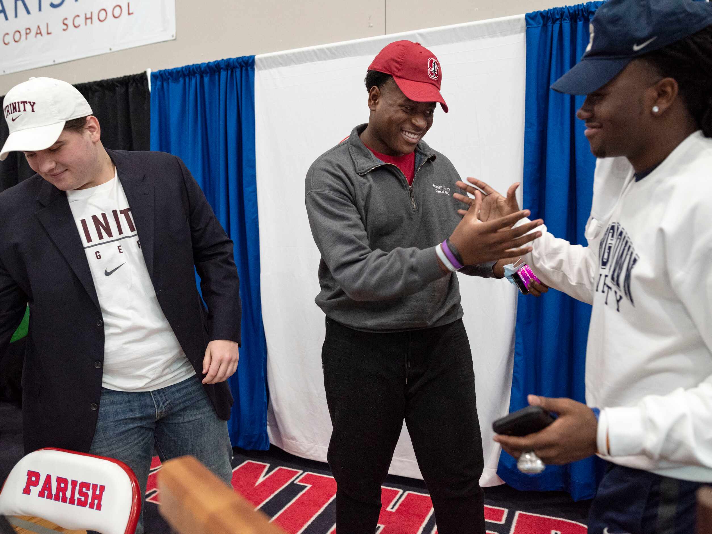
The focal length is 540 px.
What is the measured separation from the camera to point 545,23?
2401 mm

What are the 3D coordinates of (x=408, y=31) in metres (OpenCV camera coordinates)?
(0.26, -1.18, 2.68)

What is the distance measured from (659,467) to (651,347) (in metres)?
0.20

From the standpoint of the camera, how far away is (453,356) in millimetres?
1614

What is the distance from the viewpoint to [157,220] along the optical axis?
160cm

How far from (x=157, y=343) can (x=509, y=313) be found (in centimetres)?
165

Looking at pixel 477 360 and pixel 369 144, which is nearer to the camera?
pixel 369 144

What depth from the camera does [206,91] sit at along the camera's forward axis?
317cm

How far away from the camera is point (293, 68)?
293 cm

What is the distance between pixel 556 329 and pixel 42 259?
2057 millimetres

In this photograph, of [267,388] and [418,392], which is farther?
[267,388]

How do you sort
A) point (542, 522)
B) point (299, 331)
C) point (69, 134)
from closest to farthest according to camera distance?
point (69, 134) → point (542, 522) → point (299, 331)

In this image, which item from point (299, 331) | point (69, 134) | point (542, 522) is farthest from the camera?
point (299, 331)

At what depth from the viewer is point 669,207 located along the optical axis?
0.83 metres

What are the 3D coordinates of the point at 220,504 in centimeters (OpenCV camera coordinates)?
(-12, 21, 48)

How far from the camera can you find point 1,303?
155cm

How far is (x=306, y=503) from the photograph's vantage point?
2.57 m

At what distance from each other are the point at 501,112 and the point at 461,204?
1.02 meters

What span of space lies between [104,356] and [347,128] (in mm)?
1754

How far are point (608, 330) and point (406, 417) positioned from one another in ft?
2.80

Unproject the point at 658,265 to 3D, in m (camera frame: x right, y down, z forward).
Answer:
(0.48, 0.00, 0.84)

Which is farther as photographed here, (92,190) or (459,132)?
(459,132)

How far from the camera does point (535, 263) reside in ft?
4.43
